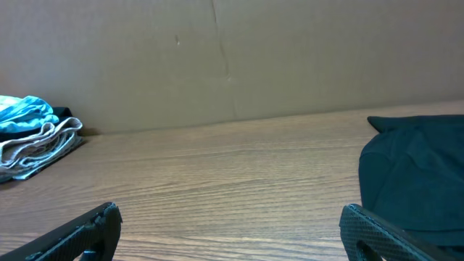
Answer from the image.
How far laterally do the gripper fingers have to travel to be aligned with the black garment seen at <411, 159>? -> 27.0 cm to the right, roughly.
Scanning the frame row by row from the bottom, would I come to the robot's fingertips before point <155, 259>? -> No.
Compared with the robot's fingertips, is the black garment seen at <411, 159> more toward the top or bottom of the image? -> The black garment seen at <411, 159> is nearer the top of the image than the robot's fingertips.
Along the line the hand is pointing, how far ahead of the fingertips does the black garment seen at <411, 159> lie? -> Around 22.9 cm forward.
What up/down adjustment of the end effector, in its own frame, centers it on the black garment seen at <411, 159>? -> Move the gripper 11.5 cm down.
